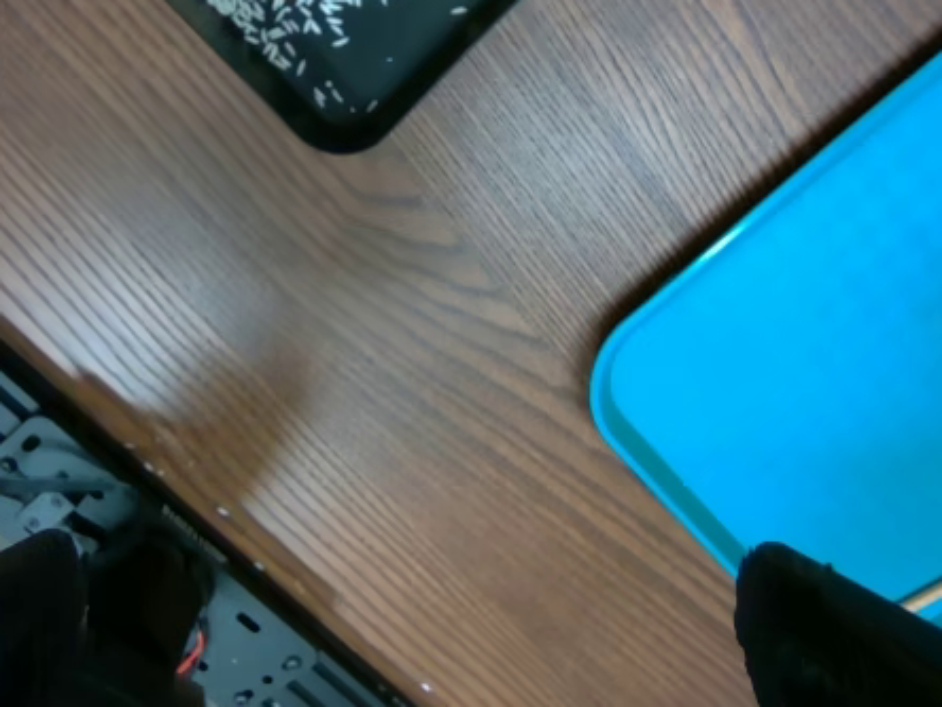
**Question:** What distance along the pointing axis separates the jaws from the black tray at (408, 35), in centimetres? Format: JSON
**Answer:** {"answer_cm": 25.6}

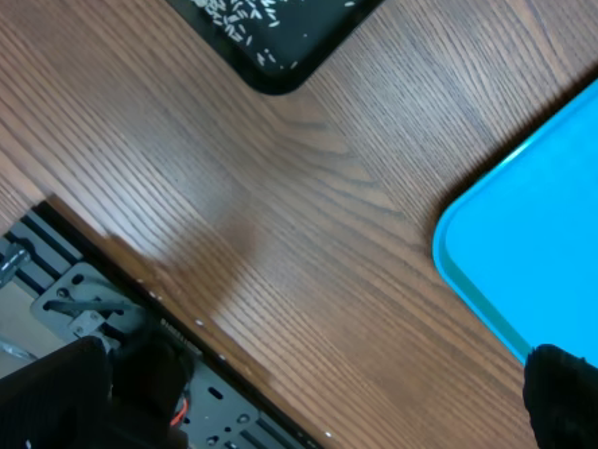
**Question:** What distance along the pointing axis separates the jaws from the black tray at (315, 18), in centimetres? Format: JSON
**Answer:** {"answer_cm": 25.2}

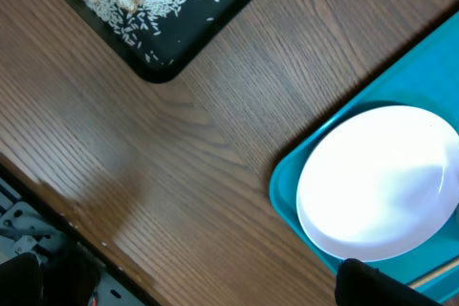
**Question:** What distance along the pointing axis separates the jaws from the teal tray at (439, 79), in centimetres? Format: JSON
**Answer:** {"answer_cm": 25.8}

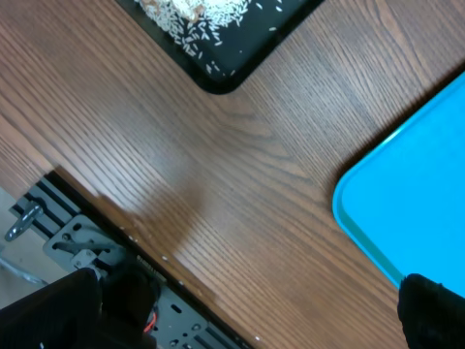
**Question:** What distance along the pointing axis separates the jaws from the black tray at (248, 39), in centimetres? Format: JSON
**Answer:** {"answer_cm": 25.2}

